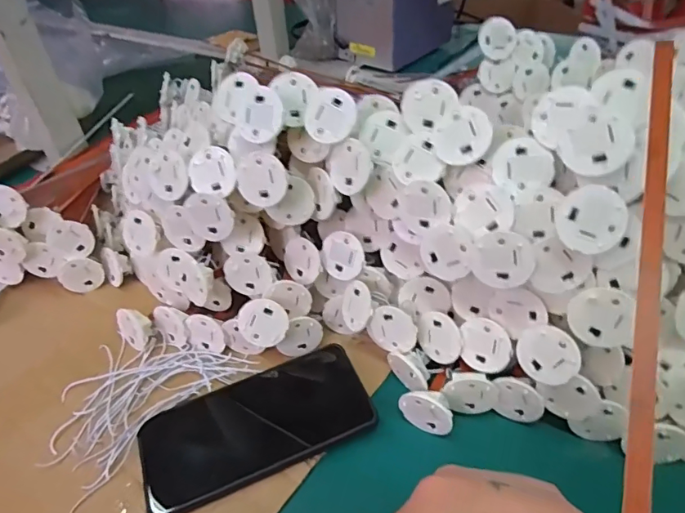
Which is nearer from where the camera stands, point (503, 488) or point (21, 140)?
point (503, 488)

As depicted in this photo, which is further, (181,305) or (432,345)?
(181,305)

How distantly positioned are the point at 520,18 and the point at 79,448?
1.937 m

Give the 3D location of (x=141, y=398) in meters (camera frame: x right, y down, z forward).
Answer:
(-0.158, 0.112, 0.389)

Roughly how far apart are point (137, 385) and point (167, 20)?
4.969ft

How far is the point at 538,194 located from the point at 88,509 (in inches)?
14.29

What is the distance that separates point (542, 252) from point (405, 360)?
0.125 meters

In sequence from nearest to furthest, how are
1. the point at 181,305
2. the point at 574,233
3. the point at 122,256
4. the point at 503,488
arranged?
the point at 503,488
the point at 574,233
the point at 181,305
the point at 122,256

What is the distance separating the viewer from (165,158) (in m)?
0.377

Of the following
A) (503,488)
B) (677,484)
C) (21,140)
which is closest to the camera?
(503,488)

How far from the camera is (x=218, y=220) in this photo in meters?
0.367

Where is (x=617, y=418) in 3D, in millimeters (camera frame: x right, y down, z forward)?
(183, 108, 329)

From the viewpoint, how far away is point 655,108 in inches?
10.57

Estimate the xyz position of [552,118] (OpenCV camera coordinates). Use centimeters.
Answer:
(13.4, -8.8, 31.4)

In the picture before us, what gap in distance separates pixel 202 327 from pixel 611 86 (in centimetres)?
34.1

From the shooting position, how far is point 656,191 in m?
0.253

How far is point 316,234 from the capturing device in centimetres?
42.9

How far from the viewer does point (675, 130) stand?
0.318 meters

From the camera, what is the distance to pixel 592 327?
0.992 ft

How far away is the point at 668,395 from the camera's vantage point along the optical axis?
0.317 metres

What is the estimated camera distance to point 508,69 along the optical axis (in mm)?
507

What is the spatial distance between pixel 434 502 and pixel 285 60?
803 millimetres

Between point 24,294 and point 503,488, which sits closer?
point 503,488
